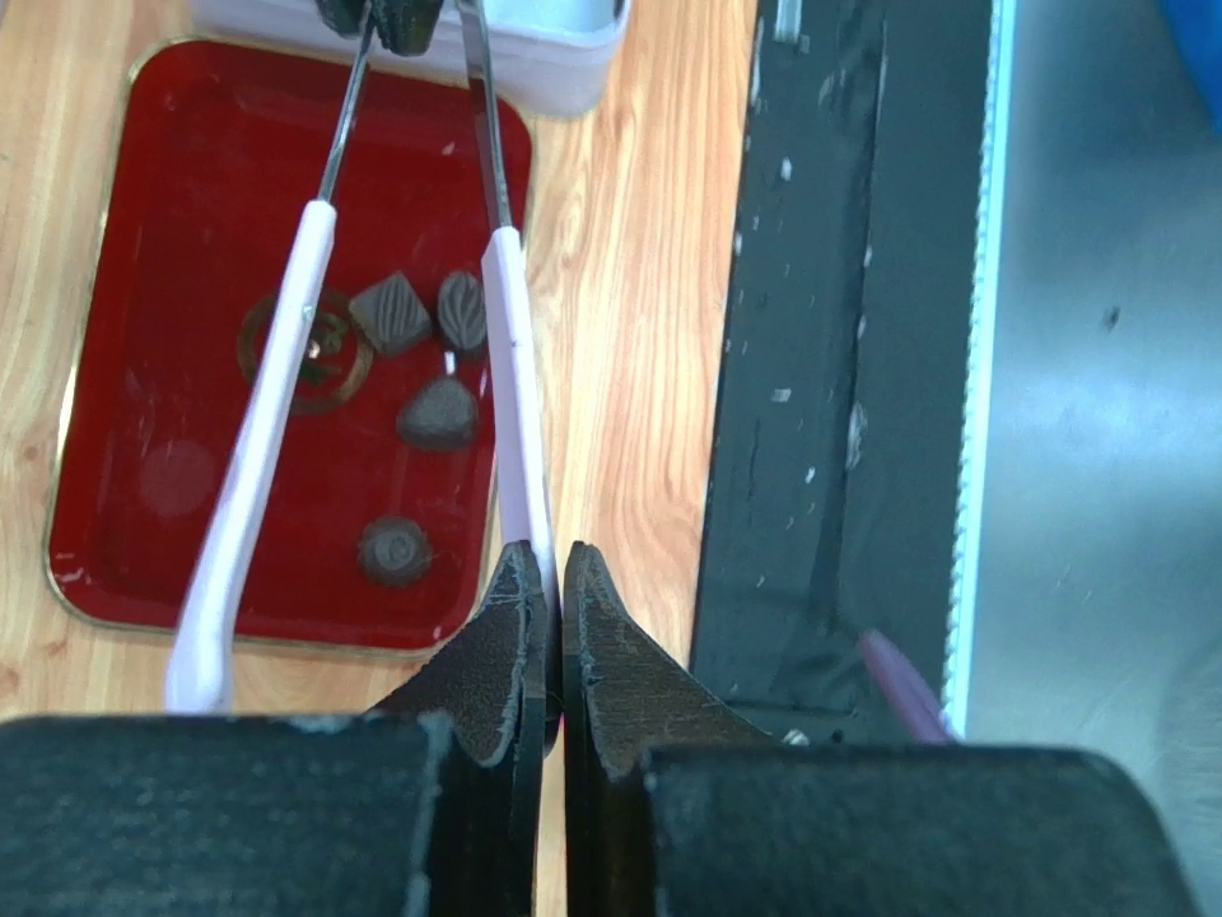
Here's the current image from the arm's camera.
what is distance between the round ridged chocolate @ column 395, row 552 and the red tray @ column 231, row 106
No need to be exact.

Close to 20 centimetres.

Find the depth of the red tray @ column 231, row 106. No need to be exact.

Around 35 centimetres.

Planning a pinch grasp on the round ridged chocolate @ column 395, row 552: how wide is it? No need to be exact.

I'd say 3 centimetres.

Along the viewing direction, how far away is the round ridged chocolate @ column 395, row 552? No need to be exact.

34 centimetres.

